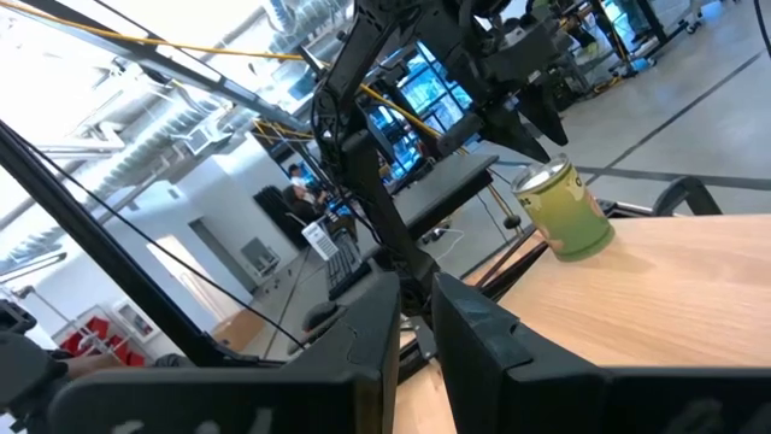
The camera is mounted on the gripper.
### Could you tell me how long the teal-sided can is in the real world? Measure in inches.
~4.5 in

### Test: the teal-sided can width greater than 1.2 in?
yes

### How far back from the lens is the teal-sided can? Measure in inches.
~15.9 in

